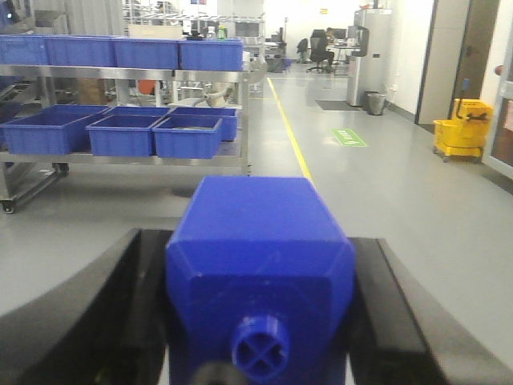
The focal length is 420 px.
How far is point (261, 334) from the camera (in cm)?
8.2
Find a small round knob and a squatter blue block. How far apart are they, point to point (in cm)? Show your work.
Small round knob: at (260, 350), depth: about 8.2 cm
Squatter blue block: at (256, 233), depth: about 9.1 cm
Offset across the image: about 2.1 cm
Depth offset = 9.1 - 8.2 = 0.9 cm
Total distance = sqrt(offset across the image^2 + depth offset^2) = sqrt(2.1^2 + 0.9^2) = 2.3 cm
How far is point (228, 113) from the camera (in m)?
2.75
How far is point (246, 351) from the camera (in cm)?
8.3
